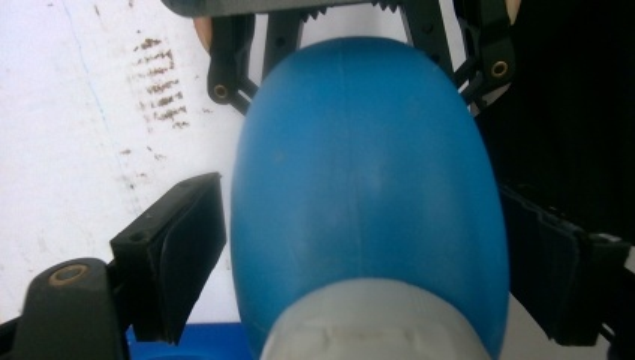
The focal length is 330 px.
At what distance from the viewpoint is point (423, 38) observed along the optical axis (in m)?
0.12

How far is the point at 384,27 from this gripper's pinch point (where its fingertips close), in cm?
17.4

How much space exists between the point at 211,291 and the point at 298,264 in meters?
0.28

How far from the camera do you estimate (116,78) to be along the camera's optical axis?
26.7cm

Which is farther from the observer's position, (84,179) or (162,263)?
(84,179)

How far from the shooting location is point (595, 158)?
328 mm

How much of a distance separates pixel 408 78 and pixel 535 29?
361mm

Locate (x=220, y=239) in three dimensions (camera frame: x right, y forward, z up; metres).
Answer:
(-0.030, 0.102, -0.018)

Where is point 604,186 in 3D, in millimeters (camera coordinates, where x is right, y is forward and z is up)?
(297, 334, -7)

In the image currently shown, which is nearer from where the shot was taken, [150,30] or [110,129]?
[150,30]

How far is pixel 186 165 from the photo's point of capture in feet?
0.93

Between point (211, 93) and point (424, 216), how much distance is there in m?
0.09

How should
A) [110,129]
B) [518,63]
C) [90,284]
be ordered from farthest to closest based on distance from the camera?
1. [518,63]
2. [110,129]
3. [90,284]

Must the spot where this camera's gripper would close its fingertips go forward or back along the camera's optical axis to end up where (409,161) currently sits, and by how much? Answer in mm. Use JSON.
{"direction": "back", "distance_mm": 44}

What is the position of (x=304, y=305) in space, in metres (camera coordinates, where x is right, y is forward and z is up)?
(-0.002, 0.061, -0.023)

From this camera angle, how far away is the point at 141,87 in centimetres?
26.7

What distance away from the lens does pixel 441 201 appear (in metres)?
0.07

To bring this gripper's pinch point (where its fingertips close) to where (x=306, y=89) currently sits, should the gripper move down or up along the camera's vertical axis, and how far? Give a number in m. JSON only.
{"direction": "up", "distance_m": 0.029}

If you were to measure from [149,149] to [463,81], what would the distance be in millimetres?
258

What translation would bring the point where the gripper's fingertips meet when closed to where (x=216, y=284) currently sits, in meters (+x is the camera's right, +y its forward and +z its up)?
(-0.108, 0.201, -0.093)

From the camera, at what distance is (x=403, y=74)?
0.249 ft

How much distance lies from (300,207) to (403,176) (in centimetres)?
2.3

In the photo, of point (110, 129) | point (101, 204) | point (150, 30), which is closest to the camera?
point (150, 30)

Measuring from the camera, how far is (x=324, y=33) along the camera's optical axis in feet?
0.79

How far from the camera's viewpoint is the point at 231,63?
115mm

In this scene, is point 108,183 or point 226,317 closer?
point 108,183

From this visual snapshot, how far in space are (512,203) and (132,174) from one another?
0.985 ft
